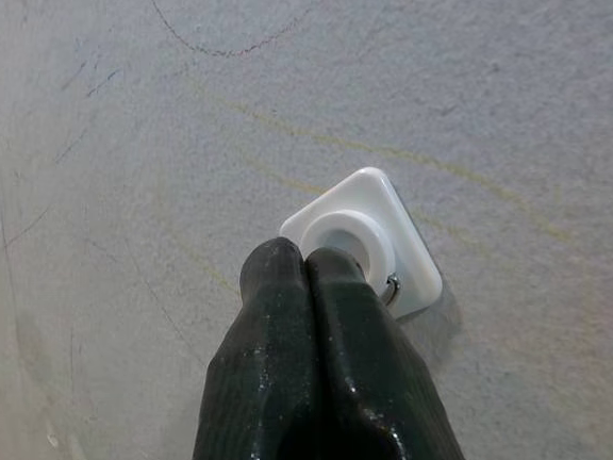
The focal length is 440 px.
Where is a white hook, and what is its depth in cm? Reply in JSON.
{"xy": [362, 230], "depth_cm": 12.9}
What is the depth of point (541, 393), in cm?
11.3
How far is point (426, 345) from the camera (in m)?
0.129
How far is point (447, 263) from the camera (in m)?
0.122
